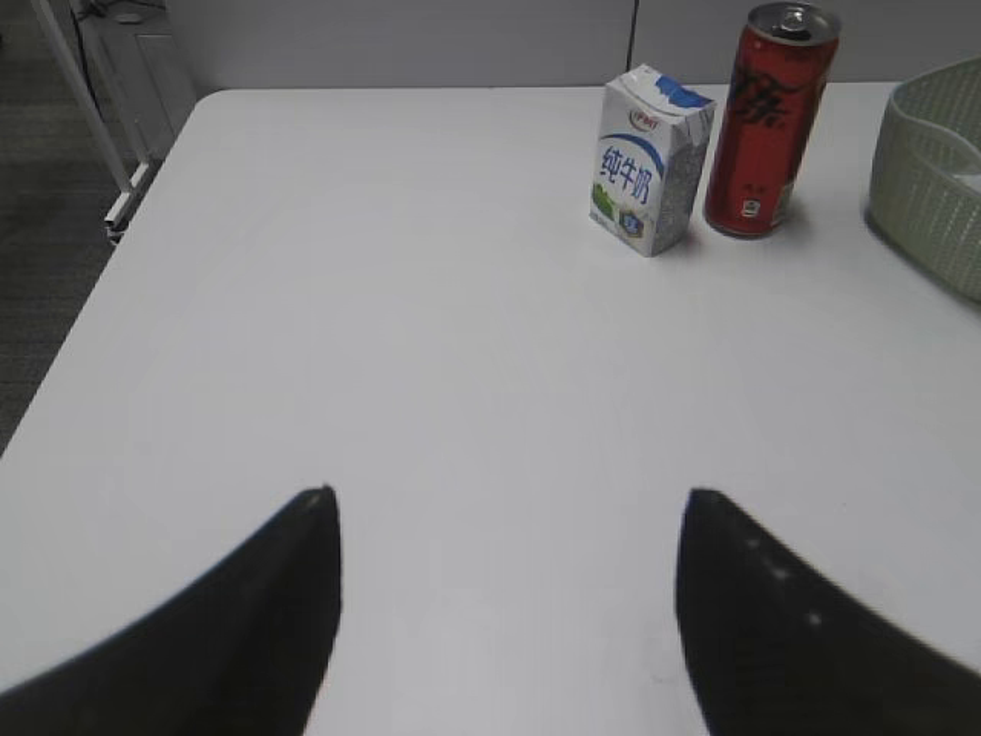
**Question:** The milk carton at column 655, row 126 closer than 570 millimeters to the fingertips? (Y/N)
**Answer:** Y

